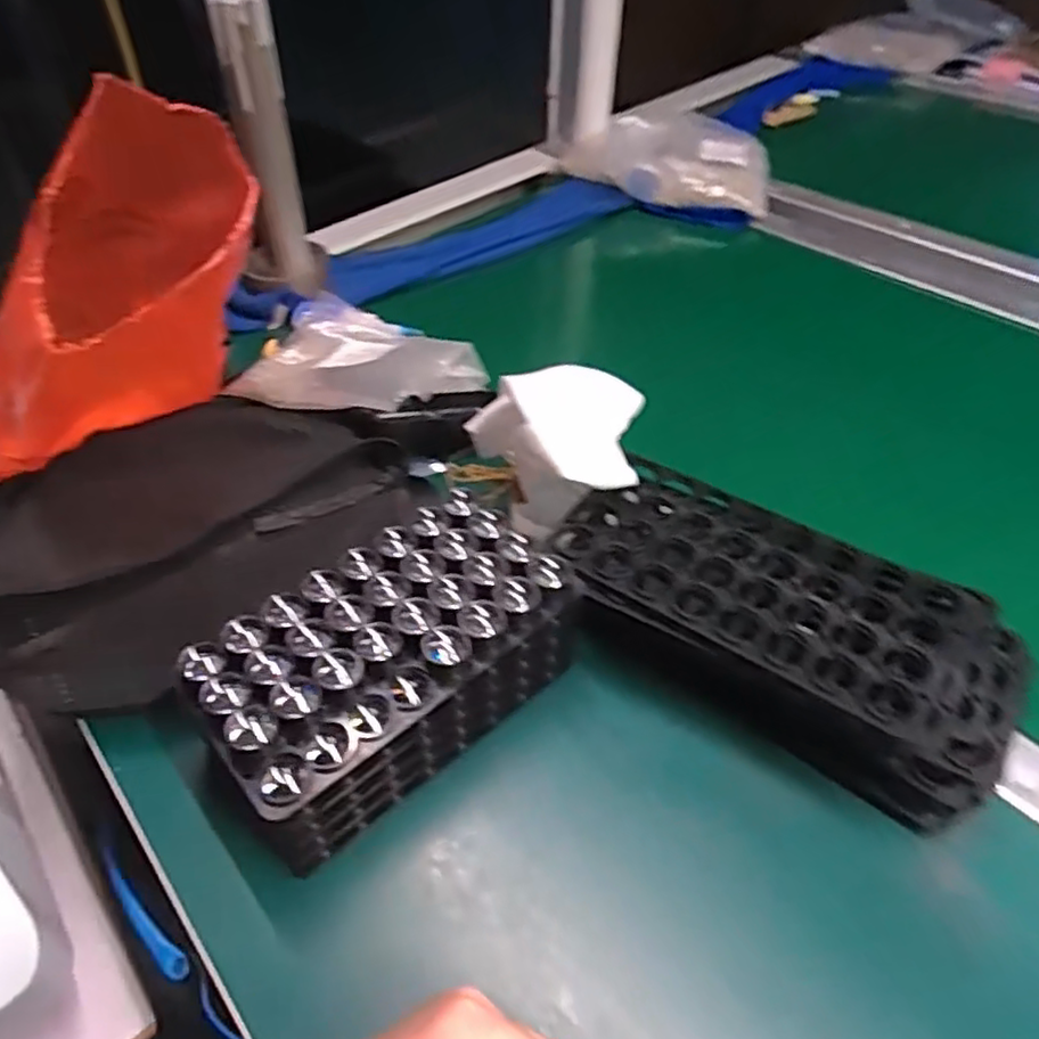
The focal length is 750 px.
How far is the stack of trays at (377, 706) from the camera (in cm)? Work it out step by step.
Opposite edges: (237, 806), (555, 553)
Physical size ~ 21.8 cm
Apparent size = sqrt((555 - 237)**2 + (806 - 553)**2) = 406 px
Depth = focal length * physical size / apparent size = 750 * 21.8 / 406 = 40.3 cm
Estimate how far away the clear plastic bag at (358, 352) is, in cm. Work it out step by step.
Opposite edges: (230, 383), (488, 388)
Physical size ~ 21.8 cm
Apparent size = sqrt((488 - 230)**2 + (388 - 383)**2) = 258 px
Depth = focal length * physical size / apparent size = 750 * 21.8 / 258 = 63.4 cm
